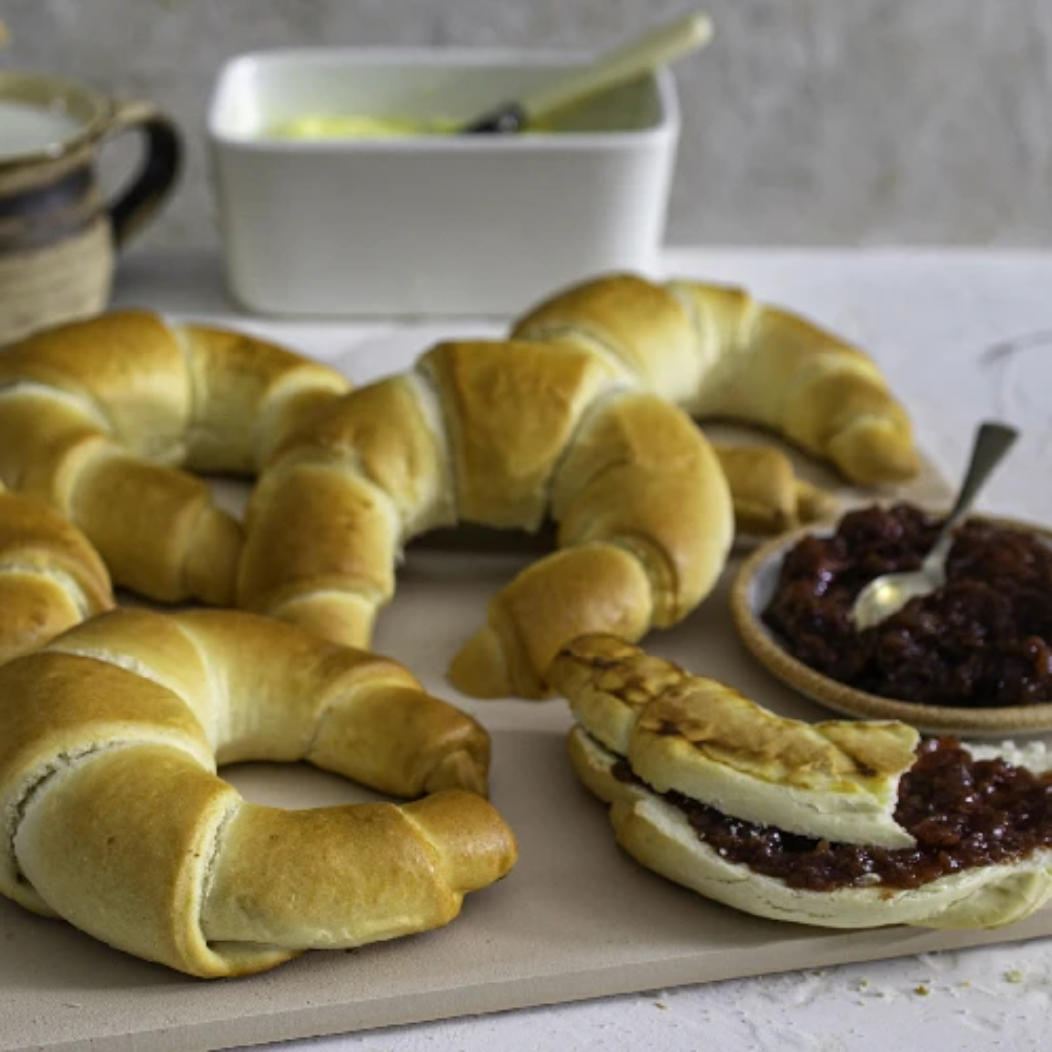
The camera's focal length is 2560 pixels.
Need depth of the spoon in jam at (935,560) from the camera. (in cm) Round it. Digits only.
75
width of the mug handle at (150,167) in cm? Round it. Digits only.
3
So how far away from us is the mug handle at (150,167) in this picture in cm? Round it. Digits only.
98
